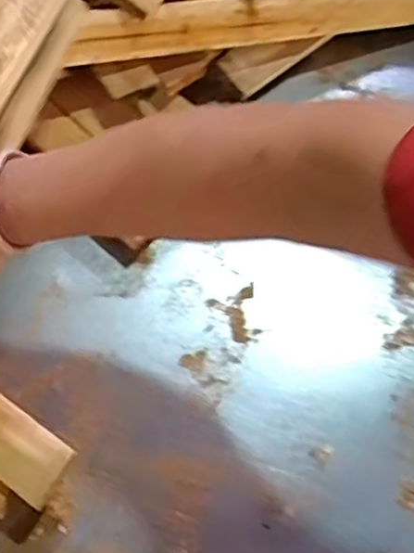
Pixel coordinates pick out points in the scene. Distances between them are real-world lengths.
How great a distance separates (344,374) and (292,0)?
0.40m

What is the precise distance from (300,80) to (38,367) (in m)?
0.44

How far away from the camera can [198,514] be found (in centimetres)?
61.7

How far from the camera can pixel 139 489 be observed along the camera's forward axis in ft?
2.02

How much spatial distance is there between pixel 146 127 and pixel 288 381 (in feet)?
1.14

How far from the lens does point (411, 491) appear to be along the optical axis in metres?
0.64

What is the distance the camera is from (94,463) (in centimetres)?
61.8

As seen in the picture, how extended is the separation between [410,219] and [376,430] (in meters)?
0.37

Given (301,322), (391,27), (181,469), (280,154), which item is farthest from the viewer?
(391,27)

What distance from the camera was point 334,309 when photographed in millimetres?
689

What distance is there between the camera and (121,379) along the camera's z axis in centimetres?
64.7

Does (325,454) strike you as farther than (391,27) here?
No

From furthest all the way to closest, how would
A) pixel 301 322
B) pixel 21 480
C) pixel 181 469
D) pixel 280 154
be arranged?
pixel 301 322
pixel 181 469
pixel 21 480
pixel 280 154

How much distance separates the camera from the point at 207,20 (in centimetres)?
69.4

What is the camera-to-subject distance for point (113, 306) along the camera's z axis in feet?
2.21

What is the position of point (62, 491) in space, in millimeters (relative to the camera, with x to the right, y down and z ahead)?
(-125, 180, 608)

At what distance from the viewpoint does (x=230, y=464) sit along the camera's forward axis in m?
0.63

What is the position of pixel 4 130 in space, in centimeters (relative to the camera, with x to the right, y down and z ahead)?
(-16.8, -12.0, 53.9)

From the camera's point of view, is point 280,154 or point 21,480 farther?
point 21,480

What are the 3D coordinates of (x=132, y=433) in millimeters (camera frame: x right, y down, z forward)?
(-68, 136, 630)

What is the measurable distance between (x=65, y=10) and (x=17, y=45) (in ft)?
0.21

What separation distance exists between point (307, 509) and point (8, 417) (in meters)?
0.26

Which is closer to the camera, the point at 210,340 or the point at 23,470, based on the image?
the point at 23,470
